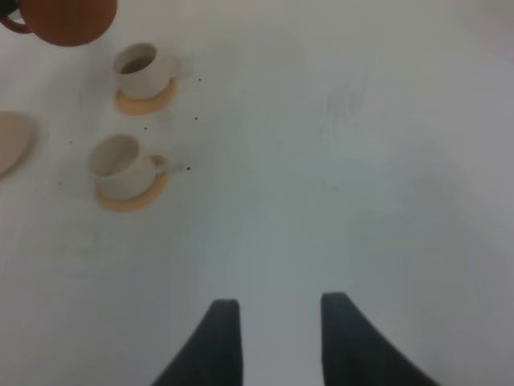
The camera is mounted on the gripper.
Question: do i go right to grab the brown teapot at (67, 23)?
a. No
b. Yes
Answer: a

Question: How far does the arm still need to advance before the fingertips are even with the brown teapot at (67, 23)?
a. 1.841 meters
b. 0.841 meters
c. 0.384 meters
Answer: c

